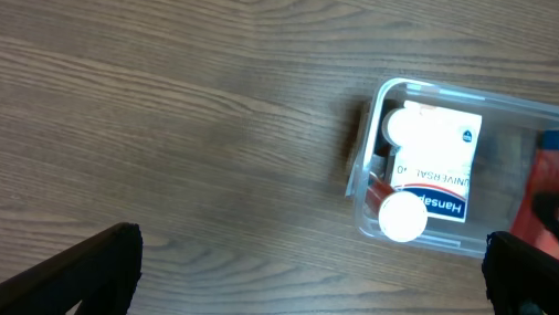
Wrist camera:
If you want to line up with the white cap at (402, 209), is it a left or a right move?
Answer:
right
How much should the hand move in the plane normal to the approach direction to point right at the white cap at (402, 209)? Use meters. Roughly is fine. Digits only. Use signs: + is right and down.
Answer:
[0.06, 0.09]
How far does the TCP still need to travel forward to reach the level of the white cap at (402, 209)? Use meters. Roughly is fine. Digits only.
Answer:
0.12
